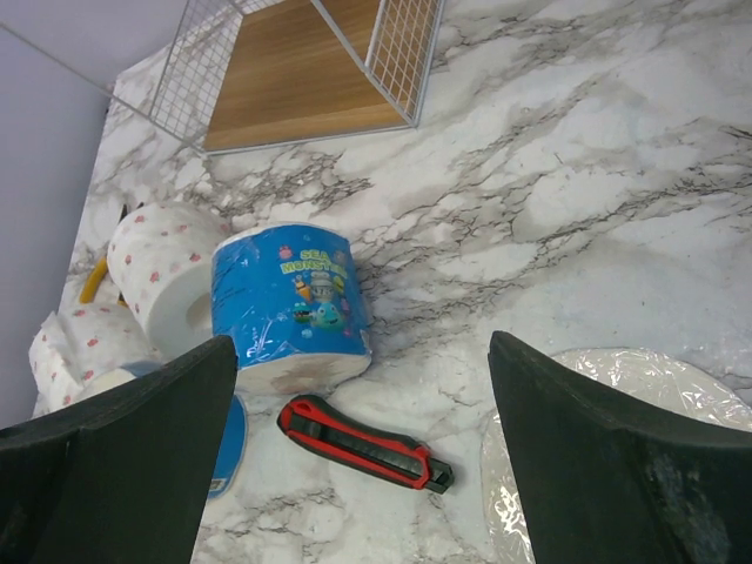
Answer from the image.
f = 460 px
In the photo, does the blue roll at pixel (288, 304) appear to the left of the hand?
Yes
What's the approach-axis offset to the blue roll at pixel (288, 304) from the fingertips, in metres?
0.105 metres
